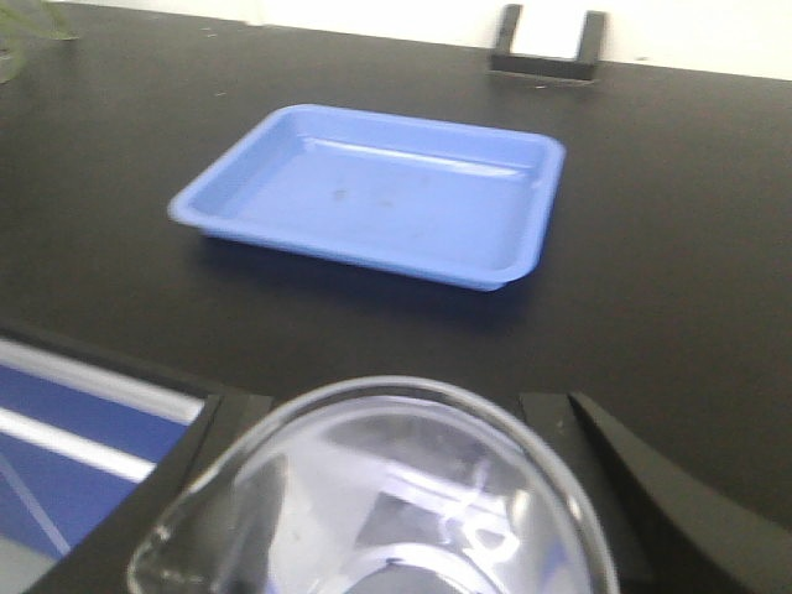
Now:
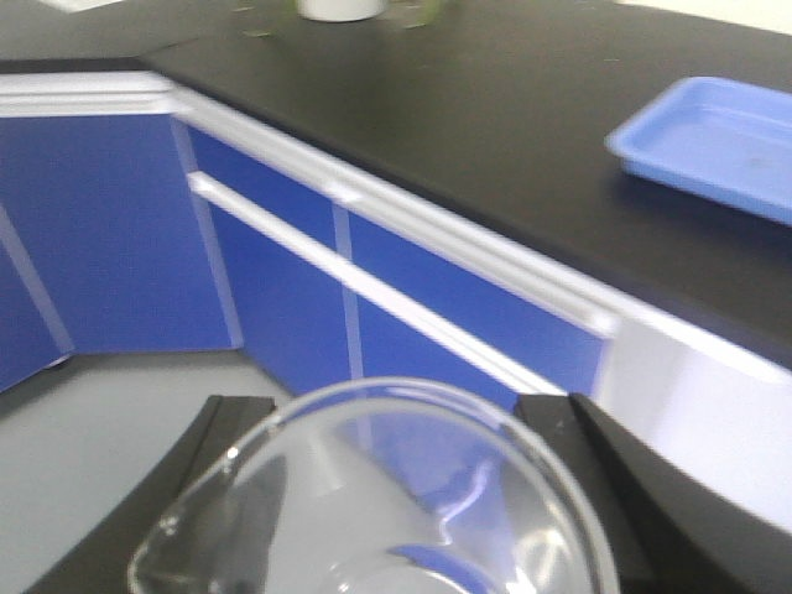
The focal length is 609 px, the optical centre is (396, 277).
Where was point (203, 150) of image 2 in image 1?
out of view
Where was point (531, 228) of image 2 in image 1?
[70, 335]
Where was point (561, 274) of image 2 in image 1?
[120, 379]
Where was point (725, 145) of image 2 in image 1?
[311, 178]
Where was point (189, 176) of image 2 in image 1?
out of view
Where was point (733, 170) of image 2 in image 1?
[314, 206]
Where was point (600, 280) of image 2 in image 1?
[154, 380]
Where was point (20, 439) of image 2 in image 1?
out of view
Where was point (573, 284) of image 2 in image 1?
[135, 387]
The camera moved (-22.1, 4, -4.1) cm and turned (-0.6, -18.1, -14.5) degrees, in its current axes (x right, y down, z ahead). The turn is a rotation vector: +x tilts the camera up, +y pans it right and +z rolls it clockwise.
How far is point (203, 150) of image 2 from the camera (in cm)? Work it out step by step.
Same point in image 1: out of view, so can't triangulate
Depth by eye ≈ 102.7 cm
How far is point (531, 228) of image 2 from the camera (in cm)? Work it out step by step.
Same point in image 1: (70, 335)
Lens distortion: small
Without the rotation = (70, 335) rotated by (0.6, 18.1, 14.5) degrees = (284, 271)
Disparity in x = 284 − 531 = -247 px
Pixels from centre = 284 − 396 = -112 px
Depth = (focal length × move right − pixels from centre × move ahead) / disparity = (609 × (-22.1) − (-112) × (-4.1)) / (-247) = (-13458.9 − 459.2) / (-247) = -13918.1 / (-247) = 56.3 cm
